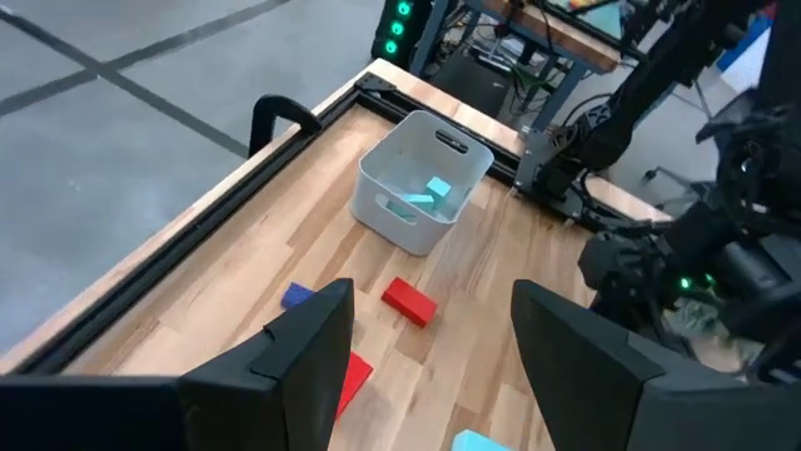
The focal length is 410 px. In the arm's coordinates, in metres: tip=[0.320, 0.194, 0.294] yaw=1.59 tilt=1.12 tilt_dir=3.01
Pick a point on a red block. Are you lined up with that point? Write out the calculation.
Red block: at (402, 296)
Where the gripper would land if lowered vertically: below the image
Offset right in the image ≈ 0.080 m
Offset up in the image ≈ 0.203 m
Image right, in the arm's axes = (cos(yaw), sin(yaw)) = (cos(1.59), sin(1.59)) = (-0.019, 1.000)
Image up, in the arm's axes = (-sin(yaw), cos(yaw)) = (-1.000, -0.019)
Move = offset right · image right + offset up · image up = 0.080 · (-0.019, 1.000) + 0.203 · (-1.000, -0.019) = (-0.205, 0.076) m
New position = tip + move = (0.320, 0.194) + (-0.205, 0.076) = (0.115, 0.270) m
Length of the move = √((-0.205)² + 0.076²) = 0.219 m
Lined up (within 0.02 m)? 0.219 ≥ 0.02, so no
